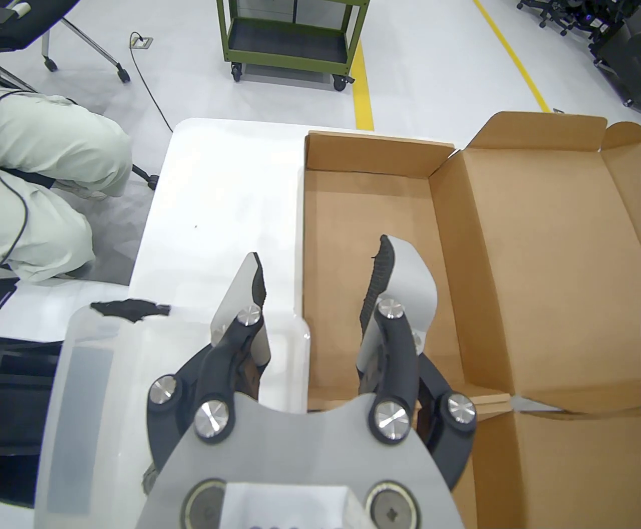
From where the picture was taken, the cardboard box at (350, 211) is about 34.6 cm away.
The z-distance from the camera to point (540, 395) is 21.3 cm.
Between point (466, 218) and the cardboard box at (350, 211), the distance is 15.1 cm.
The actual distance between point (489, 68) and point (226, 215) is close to 221.4 cm.
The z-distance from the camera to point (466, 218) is 29.9 cm.
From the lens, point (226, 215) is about 33.4 cm away.
